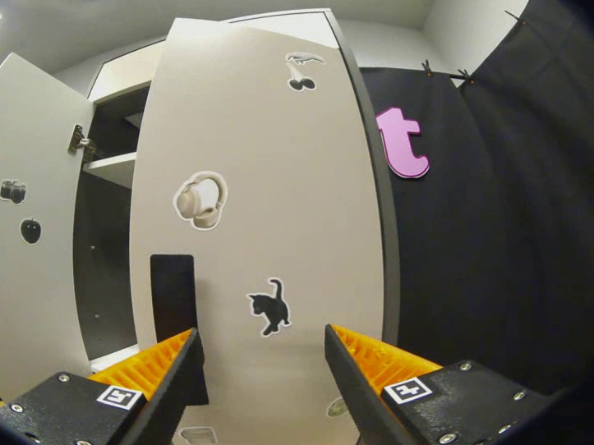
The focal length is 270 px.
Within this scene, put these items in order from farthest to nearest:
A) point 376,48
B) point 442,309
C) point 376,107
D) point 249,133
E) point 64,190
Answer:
point 376,48 → point 376,107 → point 442,309 → point 64,190 → point 249,133

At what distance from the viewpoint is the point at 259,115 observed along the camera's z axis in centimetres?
24.2

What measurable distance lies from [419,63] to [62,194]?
184.3 centimetres

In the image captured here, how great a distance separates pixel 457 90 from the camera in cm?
75.1

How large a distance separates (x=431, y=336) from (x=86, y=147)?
1010 millimetres

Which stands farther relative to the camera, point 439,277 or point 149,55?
point 439,277

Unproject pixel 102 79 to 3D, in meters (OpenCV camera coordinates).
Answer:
(-0.418, -0.359, 0.373)

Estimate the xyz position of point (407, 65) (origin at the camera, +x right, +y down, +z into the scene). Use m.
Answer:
(0.724, -1.052, 1.224)

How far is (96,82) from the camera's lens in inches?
14.69

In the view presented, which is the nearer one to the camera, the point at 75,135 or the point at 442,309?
the point at 75,135

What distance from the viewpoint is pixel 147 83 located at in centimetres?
36.2

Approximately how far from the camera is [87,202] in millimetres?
391

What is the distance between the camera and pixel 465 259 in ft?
2.165

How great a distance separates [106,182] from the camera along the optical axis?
0.449m

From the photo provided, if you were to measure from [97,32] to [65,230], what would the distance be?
2.211 m

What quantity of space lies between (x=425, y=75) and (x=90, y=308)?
4.329ft

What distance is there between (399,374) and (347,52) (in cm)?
41.7

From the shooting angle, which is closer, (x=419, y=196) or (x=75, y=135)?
(x=75, y=135)

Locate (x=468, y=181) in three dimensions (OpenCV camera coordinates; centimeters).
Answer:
(55.4, -13.1, 69.6)

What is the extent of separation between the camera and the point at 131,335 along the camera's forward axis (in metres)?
0.484

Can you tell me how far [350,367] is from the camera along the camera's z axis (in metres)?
0.102

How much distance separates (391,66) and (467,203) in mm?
1115

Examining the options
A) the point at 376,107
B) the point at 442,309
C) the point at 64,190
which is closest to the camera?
the point at 64,190
